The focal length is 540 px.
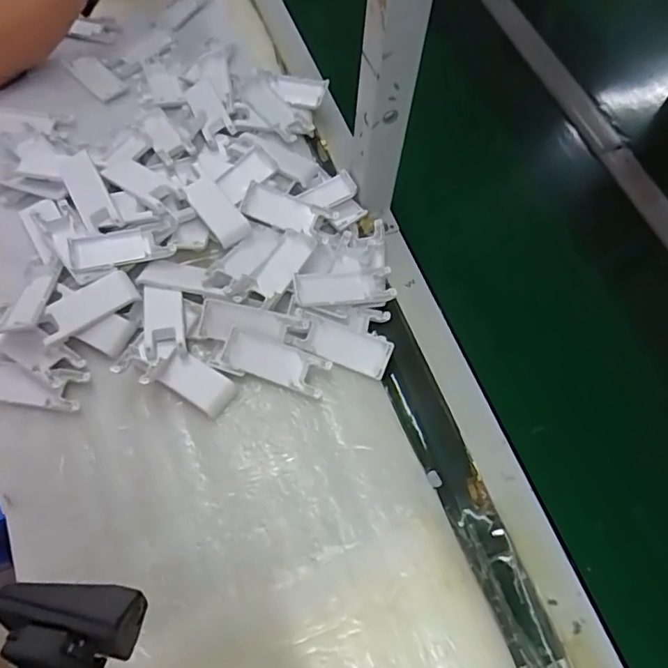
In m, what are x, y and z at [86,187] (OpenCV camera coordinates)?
(-0.269, -0.160, 0.592)

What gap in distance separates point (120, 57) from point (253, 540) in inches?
25.53

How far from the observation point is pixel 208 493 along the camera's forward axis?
19.35 inches

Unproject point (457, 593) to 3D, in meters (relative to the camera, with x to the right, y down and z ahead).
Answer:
(0.105, 0.219, 0.460)

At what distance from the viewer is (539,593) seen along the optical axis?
473mm

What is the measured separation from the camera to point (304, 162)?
25.12 inches

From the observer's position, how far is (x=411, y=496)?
496mm

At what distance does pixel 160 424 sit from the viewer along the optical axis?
0.513 meters

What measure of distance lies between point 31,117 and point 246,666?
645 millimetres

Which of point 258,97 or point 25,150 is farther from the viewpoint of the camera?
point 258,97

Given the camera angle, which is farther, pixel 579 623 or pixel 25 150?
pixel 25 150

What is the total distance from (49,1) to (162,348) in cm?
46.3

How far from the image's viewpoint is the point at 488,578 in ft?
1.563

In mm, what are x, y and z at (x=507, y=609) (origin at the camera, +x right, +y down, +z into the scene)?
(149, 237, 468)

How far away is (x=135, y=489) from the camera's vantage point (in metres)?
0.486

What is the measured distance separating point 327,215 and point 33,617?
0.453m

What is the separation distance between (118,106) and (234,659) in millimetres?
638

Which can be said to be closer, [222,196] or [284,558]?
[284,558]

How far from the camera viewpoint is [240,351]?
21.17 inches

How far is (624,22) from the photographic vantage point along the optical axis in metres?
1.180

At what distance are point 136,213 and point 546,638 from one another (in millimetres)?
557

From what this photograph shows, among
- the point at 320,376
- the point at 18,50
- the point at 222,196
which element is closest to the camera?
the point at 320,376

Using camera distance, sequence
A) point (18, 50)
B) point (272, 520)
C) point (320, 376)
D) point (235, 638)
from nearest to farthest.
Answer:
point (235, 638) < point (272, 520) < point (320, 376) < point (18, 50)
